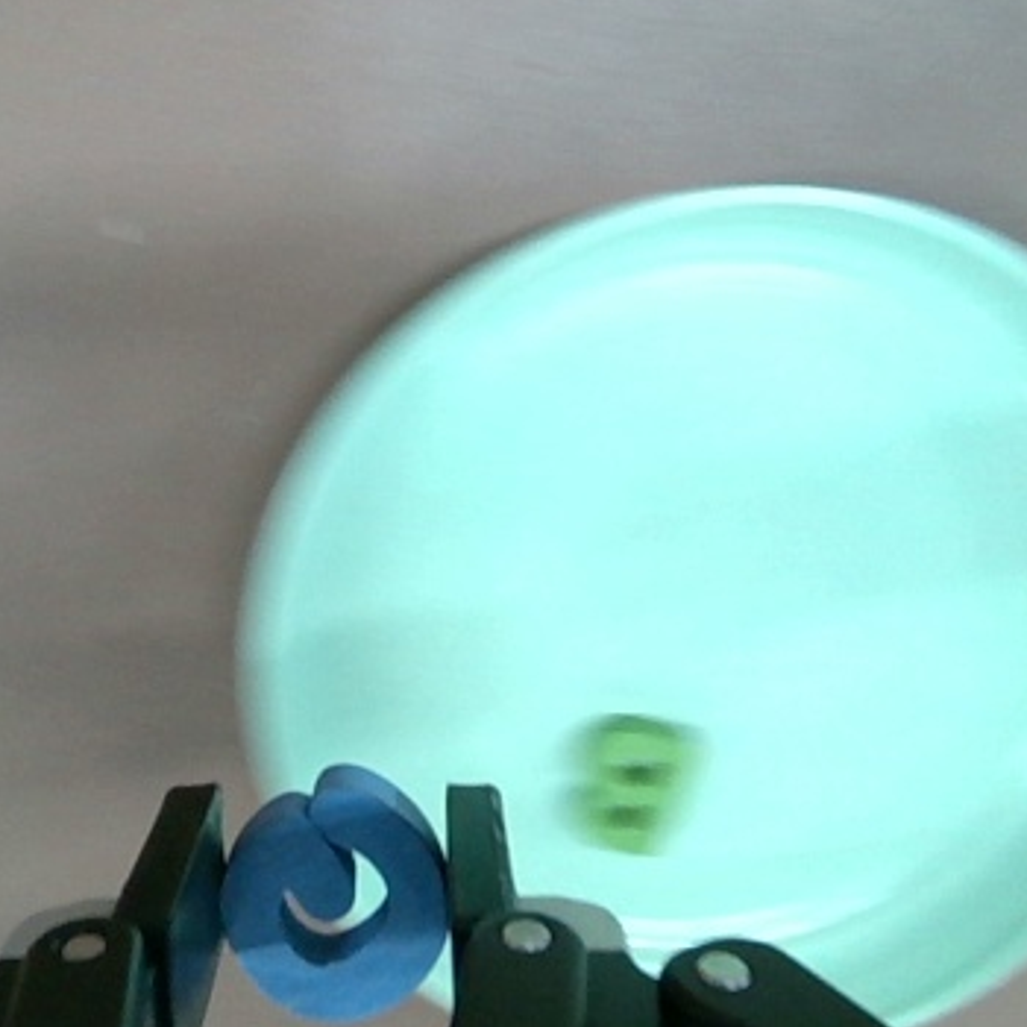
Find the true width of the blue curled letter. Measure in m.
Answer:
0.029 m.
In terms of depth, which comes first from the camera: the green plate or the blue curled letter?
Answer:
The blue curled letter.
